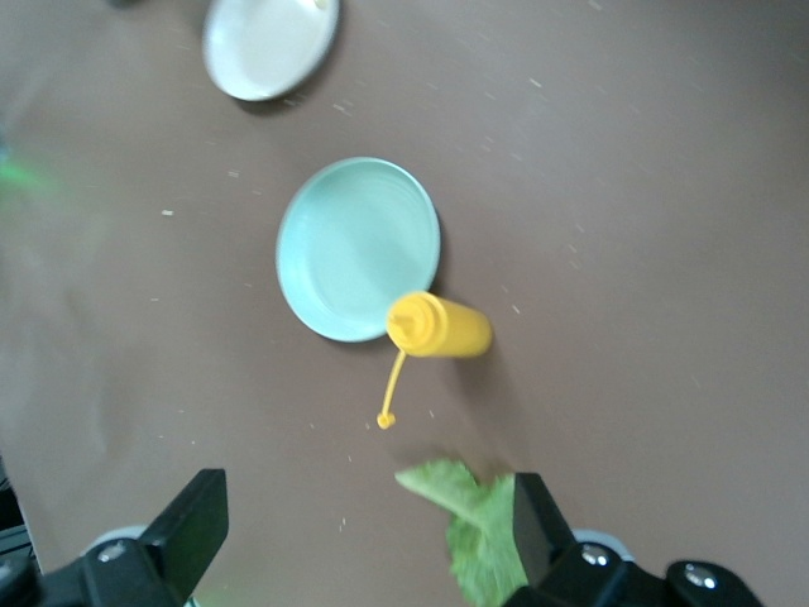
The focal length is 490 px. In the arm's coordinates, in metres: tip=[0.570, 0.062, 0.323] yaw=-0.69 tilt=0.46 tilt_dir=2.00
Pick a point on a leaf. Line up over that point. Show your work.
Leaf: at (487, 568)
Spot straight below the gripper: (532, 392)
Error right in the image ~ -0.042 m
Error up in the image ~ -0.158 m
Image right, in the arm's axes = (cos(yaw), sin(yaw)) = (cos(-0.69), sin(-0.69)) = (0.771, -0.637)
Image up, in the arm's axes = (-sin(yaw), cos(yaw)) = (0.637, 0.771)
Move = error right * image right + error up * image up = -0.042 * (0.771, -0.637) + (-0.158) * (0.637, 0.771) = (-0.133, -0.095) m
Target = tip + move = (0.570, 0.062) + (-0.133, -0.095) = (0.437, -0.033) m
Length of the move = sqrt((-0.133)**2 + (-0.095)**2) = 0.163 m
Already lined up (within 0.02 m)? 0.163 >= 0.02, so no
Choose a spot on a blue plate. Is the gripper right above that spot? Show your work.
Blue plate: at (358, 234)
Spot straight below the gripper: (532, 392)
Error right in the image ~ -0.185 m
Error up in the image ~ 0.170 m
Image right, in the arm's axes = (cos(yaw), sin(yaw)) = (cos(-0.69), sin(-0.69)) = (0.771, -0.637)
Image up, in the arm's axes = (-sin(yaw), cos(yaw)) = (0.637, 0.771)
Move = error right * image right + error up * image up = -0.185 * (0.771, -0.637) + 0.170 * (0.637, 0.771) = (-0.034, 0.249) m
Target = tip + move = (0.570, 0.062) + (-0.034, 0.249) = (0.536, 0.311) m
Length of the move = sqrt((-0.034)**2 + 0.249**2) = 0.251 m
Lined up (within 0.02 m)? 0.251 >= 0.02, so no
